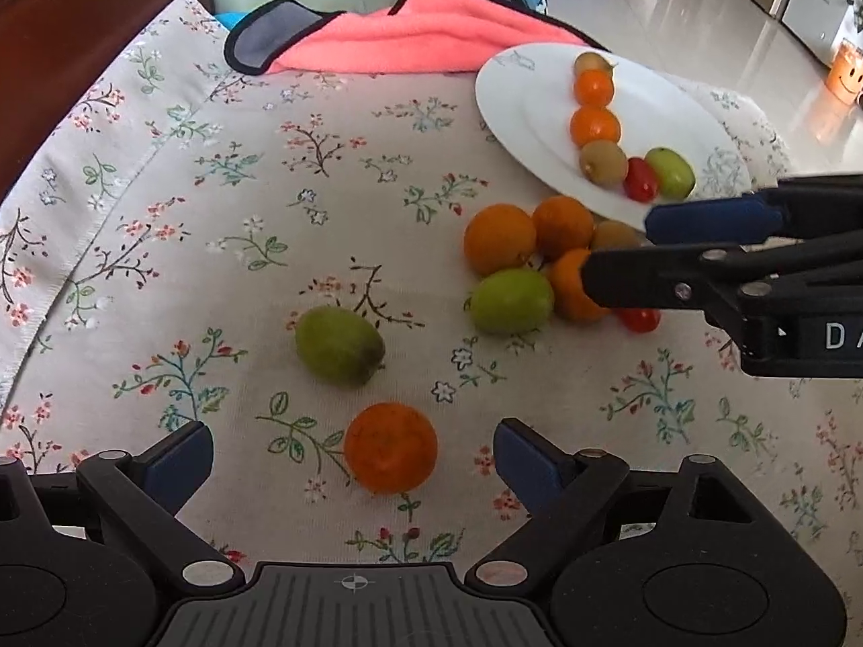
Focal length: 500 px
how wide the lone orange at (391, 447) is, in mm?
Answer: 32
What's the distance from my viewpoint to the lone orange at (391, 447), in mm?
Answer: 160
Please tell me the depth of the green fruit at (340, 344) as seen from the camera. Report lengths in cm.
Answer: 18.2
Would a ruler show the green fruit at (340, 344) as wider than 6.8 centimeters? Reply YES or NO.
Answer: NO
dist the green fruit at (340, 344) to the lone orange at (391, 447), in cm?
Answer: 4.3
